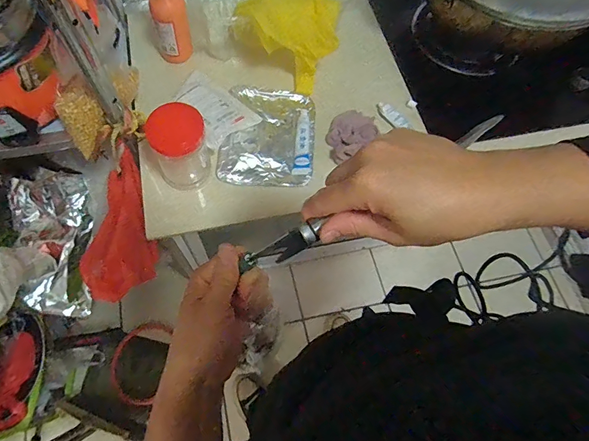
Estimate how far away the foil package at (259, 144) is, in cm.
72.0
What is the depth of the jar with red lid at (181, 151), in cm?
63.7
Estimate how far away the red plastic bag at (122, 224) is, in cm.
80.1
